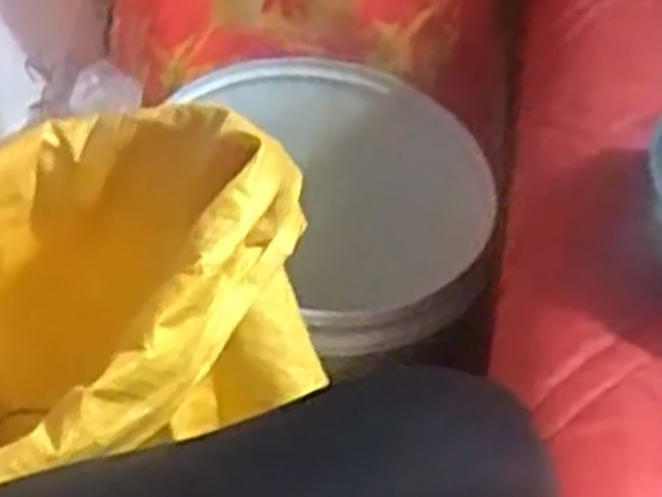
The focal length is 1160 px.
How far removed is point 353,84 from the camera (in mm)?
962

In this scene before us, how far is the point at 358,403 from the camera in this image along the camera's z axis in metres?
0.451

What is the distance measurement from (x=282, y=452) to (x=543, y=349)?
15.6 cm

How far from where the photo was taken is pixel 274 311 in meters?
0.623

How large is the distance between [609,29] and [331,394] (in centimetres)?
39.4

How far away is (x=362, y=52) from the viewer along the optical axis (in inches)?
37.68

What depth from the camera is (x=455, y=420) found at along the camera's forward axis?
17.39 inches

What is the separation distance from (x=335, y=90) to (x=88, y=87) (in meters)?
0.211

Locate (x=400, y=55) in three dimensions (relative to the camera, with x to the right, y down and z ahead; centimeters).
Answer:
(5.4, -15.2, 94.6)

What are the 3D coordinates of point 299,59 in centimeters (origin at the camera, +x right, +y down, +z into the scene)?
(-2.7, -15.5, 98.2)

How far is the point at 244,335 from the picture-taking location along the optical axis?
24.46 inches

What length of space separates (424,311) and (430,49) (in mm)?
327

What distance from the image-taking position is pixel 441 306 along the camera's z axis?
717 mm

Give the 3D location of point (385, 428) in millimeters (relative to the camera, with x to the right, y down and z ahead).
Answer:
(21, 70, 447)

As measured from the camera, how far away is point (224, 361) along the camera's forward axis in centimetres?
63.9

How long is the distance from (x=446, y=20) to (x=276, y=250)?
1.344 feet

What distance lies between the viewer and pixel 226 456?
456mm
